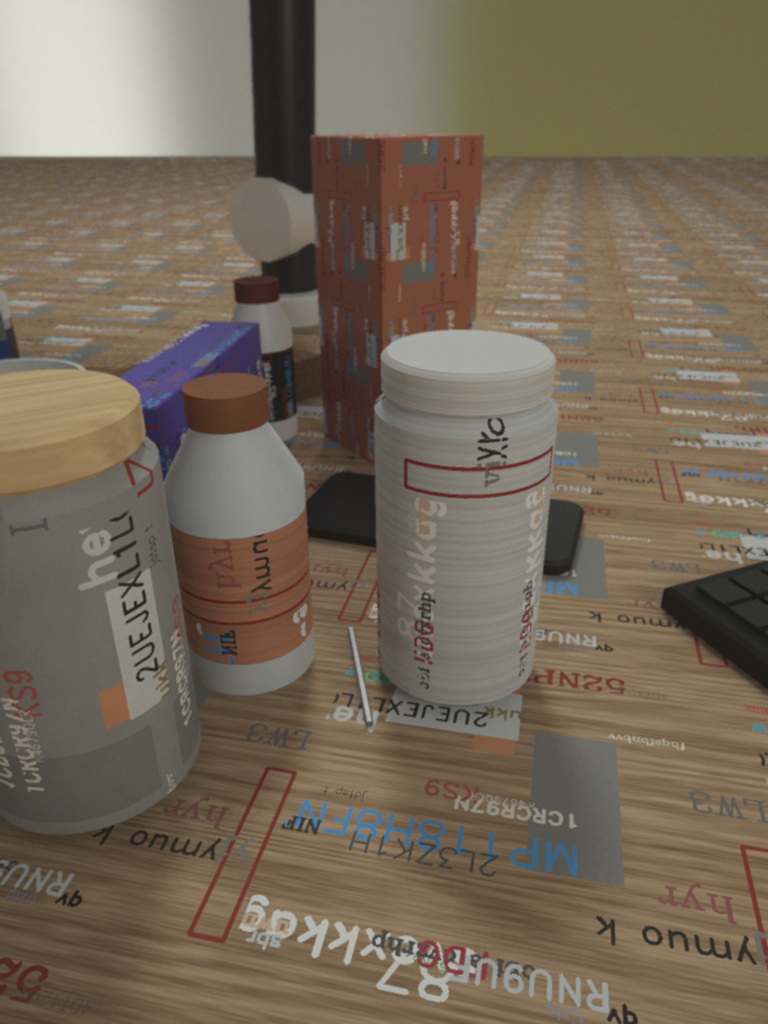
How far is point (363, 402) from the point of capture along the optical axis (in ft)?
1.644

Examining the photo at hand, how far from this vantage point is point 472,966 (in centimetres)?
21.0

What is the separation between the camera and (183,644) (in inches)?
10.03

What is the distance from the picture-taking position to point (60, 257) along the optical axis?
1.294m

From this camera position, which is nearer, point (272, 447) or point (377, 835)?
point (377, 835)

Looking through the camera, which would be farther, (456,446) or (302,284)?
(302,284)

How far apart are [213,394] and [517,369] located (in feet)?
0.342

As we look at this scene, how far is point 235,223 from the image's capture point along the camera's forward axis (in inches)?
32.13

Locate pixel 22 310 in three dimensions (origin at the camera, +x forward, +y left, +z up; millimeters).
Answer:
(937, 436, 243)

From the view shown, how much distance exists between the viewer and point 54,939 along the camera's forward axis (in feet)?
0.715

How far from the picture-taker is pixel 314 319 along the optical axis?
2.748 ft

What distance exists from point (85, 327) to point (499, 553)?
2.398 feet

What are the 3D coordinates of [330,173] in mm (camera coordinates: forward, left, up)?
(462, 32, 202)

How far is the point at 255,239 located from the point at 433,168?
0.414m

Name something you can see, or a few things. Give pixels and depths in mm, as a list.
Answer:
- bottle (240,540): 278 mm

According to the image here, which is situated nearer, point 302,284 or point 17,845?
point 17,845

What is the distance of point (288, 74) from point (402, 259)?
411mm

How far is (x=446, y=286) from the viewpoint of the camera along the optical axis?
47.7 cm
